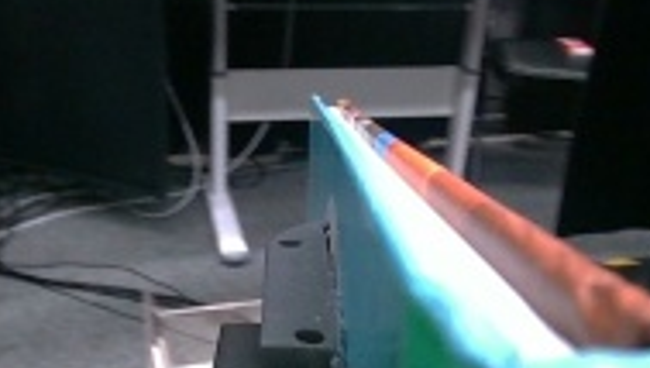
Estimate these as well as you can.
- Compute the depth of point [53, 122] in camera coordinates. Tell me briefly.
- Relative to the camera, point [53, 122] sits at a depth of 6.5 ft.
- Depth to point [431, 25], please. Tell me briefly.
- Measured from the camera, point [431, 25] is 7.4 ft away.
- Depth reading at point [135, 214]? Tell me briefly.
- Along the camera's viewing axis, point [135, 214] is 7.0 ft out.
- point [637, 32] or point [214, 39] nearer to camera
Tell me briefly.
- Measured from the camera, the closer of point [637, 32] and point [214, 39] is point [637, 32].
